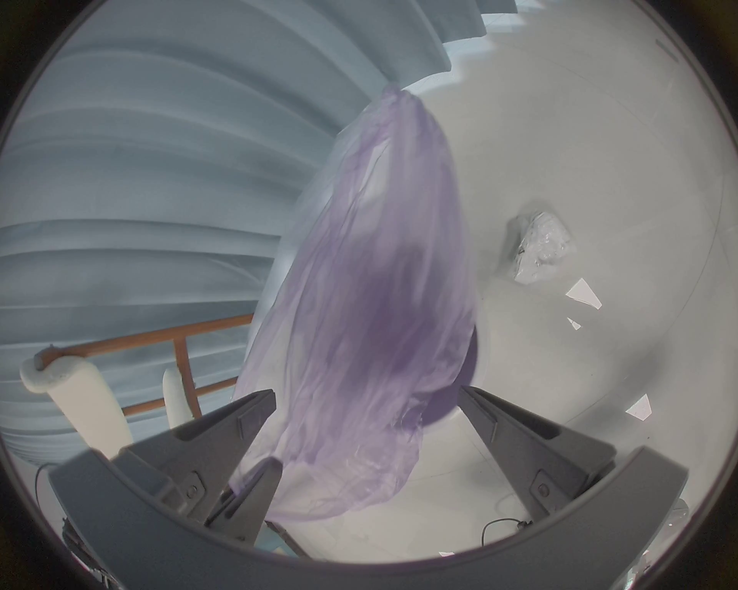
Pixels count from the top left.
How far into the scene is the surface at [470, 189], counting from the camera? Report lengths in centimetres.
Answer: 33.5 centimeters
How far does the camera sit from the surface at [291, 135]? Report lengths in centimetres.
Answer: 27.3 centimeters
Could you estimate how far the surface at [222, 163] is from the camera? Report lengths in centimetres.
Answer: 28.2 centimeters
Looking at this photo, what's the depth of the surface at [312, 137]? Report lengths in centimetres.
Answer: 31.7 centimeters
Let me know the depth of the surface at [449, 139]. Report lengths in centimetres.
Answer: 33.9 centimeters
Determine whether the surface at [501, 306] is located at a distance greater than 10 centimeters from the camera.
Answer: Yes
